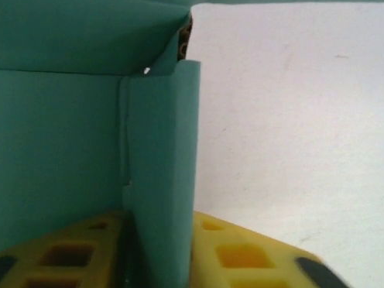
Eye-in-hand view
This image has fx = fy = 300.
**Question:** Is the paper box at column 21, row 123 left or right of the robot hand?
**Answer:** left

